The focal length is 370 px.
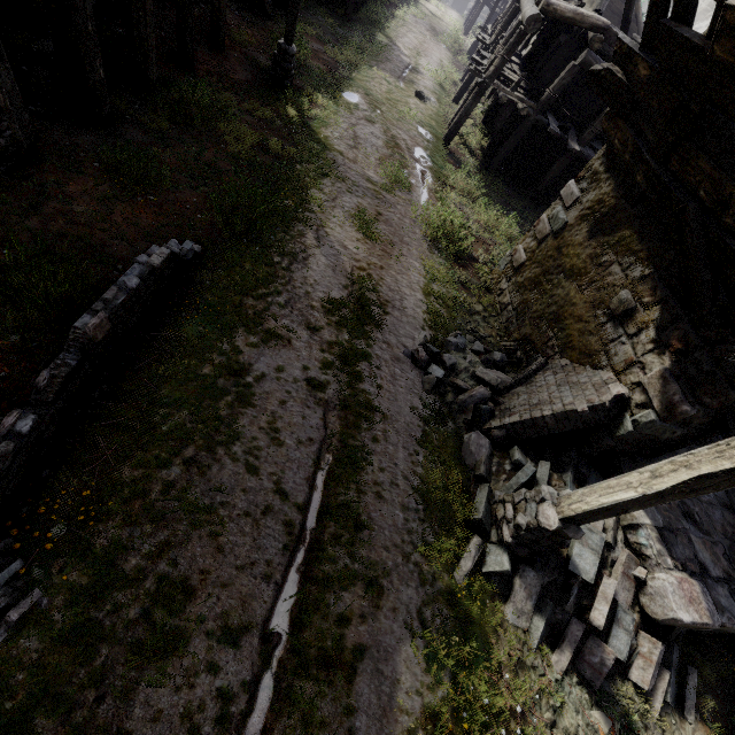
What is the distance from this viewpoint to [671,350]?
5.35 m

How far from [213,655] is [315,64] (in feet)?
63.3

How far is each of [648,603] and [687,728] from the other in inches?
62.3

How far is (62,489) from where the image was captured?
3.74 metres

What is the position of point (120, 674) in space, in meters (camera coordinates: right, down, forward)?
(-2.04, 2.54, 3.03)

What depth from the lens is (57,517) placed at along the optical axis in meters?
3.59

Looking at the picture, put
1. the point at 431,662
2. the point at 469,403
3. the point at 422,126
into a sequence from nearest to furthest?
the point at 431,662 → the point at 469,403 → the point at 422,126

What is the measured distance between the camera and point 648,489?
12.1ft

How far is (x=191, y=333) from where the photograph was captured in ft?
17.8

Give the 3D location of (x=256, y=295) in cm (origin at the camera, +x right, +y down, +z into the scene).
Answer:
(-190, -123, 631)

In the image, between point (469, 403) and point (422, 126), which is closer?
point (469, 403)

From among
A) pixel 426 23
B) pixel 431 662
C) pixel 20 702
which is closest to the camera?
pixel 20 702

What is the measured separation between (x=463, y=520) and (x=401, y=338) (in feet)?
11.2

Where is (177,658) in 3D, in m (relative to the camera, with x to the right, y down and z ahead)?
(-1.67, 2.57, 3.24)

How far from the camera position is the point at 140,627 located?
3.25m

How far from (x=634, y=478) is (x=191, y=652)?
463 centimetres

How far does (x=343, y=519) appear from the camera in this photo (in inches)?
177

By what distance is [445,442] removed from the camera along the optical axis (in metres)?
6.08

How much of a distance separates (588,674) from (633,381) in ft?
13.4

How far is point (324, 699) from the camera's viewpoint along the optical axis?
3.48m

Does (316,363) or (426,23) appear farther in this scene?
(426,23)

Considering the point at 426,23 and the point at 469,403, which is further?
the point at 426,23

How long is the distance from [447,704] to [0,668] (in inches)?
158
